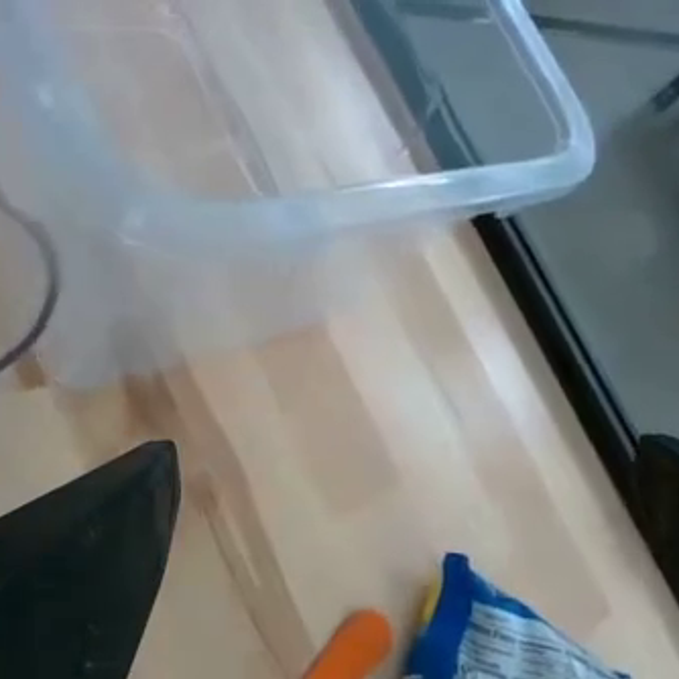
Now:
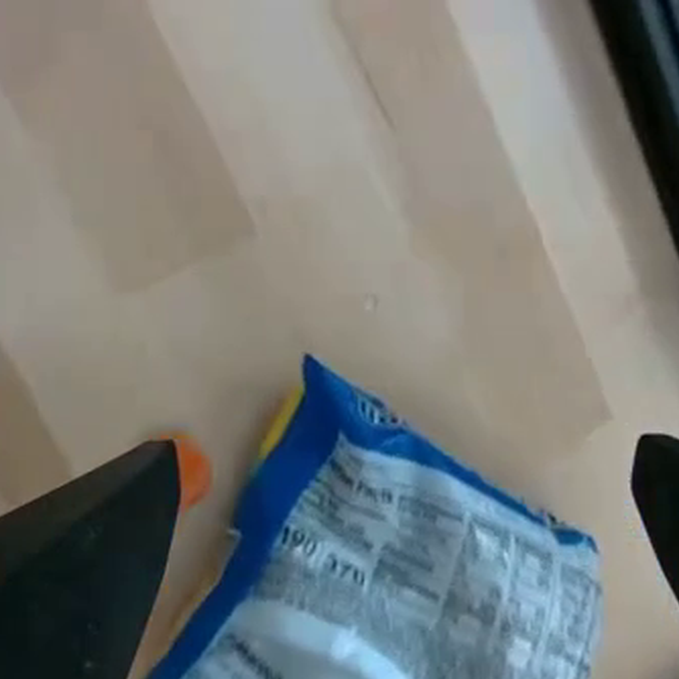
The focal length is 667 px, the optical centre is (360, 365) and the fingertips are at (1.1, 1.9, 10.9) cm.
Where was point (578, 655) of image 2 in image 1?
out of view
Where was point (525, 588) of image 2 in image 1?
out of view
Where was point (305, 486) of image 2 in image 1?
[462, 636]
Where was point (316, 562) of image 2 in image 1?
out of view
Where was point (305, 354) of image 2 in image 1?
[447, 553]
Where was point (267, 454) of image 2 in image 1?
[429, 620]
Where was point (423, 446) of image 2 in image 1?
[526, 609]
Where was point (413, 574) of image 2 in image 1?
out of view
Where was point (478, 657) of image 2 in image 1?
out of view
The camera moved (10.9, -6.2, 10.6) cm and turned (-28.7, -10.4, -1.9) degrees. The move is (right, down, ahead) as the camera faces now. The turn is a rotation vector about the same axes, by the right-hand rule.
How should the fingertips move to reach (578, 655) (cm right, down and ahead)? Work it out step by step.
Match in image 1: out of view, so can't triangulate
Depth ≈ 19.0 cm
Right of the camera = (x − centre x) × depth / focal length = (578 − 360) × 19.0 / 667 = 6.2 cm
Down from the camera = (y − centre y) × depth / focal length = (655 − 365) × 19.0 / 667 = 8.3 cm
Offset = (right, down, depth) − fingertips = (6.2, 8.3, 19.0) − (1.1, 1.9, 10.9) = (5.1, 6.4, 8.1) cm
Between the fingers? no
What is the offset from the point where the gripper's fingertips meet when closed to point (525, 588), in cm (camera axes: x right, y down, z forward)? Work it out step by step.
Match in image 1: out of view, so can't triangulate
Depth ≈ 18.4 cm
Right of the camera = (x − centre x) × depth / focal length = (525 − 360) × 18.4 / 667 = 4.6 cm
Down from the camera = (y − centre y) × depth / focal length = (588 − 365) × 18.4 / 667 = 6.2 cm
Offset = (right, down, depth) − fingertips = (4.6, 6.2, 18.4) − (1.1, 1.9, 10.9) = (3.5, 4.3, 7.5) cm
Between the fingers? no
